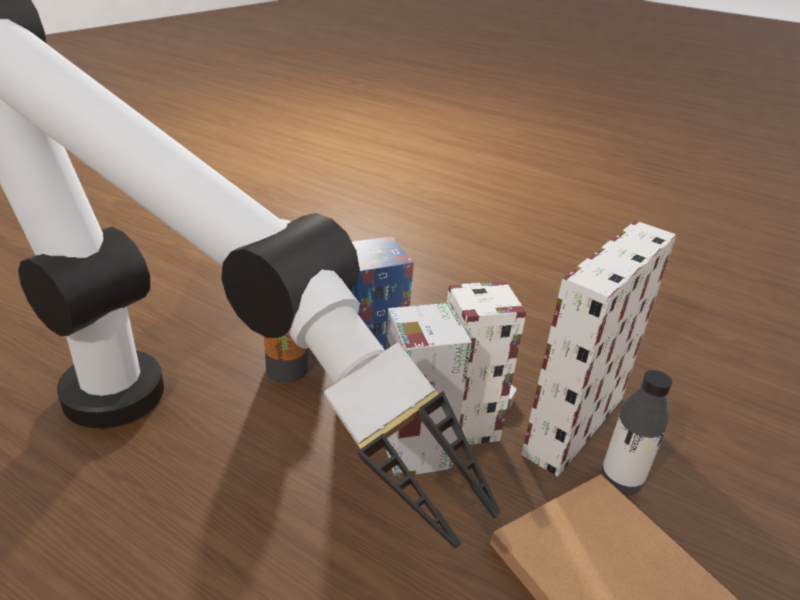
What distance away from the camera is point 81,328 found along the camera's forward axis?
2.421 feet

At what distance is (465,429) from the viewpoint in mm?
807

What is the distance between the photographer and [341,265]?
654mm

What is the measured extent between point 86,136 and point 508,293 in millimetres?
476

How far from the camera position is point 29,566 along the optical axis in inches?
25.50

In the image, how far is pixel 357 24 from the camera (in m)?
3.089

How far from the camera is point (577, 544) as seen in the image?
68.3 centimetres

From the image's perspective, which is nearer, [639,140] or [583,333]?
[583,333]

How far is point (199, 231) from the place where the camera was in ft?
2.081

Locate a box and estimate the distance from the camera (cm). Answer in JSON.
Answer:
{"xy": [489, 354], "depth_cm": 74.6}

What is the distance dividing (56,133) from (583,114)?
1.764m

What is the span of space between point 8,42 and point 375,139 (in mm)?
1183

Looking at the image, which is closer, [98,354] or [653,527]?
[653,527]

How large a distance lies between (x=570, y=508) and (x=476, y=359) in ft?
0.642

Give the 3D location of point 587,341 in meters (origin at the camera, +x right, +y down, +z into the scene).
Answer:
(0.199, 0.044, 0.683)

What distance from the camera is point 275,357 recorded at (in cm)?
88.1

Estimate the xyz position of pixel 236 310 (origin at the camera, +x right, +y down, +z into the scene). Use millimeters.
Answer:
(-167, 11, 658)

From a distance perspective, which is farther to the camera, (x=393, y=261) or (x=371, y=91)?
(x=371, y=91)
